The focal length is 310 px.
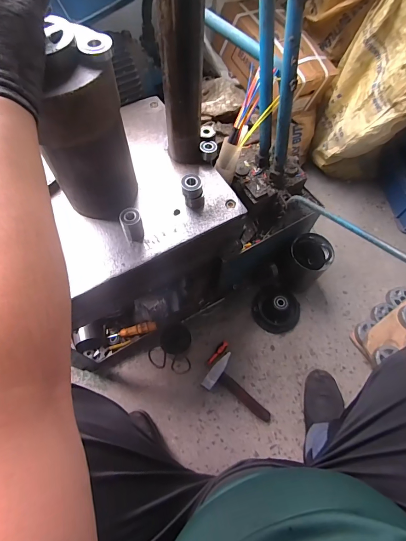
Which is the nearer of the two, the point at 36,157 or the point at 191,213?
the point at 36,157

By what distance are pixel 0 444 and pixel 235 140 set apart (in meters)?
0.641

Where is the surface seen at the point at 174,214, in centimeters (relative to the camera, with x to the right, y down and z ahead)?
(-5.3, -10.6, 57.3)

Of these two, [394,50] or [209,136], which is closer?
[209,136]

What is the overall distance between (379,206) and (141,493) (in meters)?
1.193

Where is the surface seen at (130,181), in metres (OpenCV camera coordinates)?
(-0.128, -0.158, 0.537)

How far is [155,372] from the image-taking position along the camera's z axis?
894 millimetres

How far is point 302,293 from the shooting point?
3.271 feet

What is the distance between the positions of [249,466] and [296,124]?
1035 millimetres

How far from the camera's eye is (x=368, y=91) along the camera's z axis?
882 millimetres

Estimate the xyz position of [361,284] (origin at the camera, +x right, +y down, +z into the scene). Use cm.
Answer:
(52.6, 4.4, 103.7)

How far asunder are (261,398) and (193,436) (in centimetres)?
21.0

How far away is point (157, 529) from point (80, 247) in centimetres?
54.6

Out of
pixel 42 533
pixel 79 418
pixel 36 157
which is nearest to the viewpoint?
pixel 42 533

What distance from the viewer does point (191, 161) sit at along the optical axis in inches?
24.02

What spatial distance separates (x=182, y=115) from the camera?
1.731 ft

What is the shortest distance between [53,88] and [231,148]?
0.410m

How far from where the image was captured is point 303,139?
3.654 ft

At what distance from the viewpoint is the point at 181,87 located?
18.99 inches

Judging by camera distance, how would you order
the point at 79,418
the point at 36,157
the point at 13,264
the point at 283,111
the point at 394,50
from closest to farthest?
the point at 13,264 → the point at 36,157 → the point at 79,418 → the point at 283,111 → the point at 394,50

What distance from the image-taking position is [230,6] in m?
0.972

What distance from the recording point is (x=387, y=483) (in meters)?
0.438

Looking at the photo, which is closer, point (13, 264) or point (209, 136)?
point (13, 264)
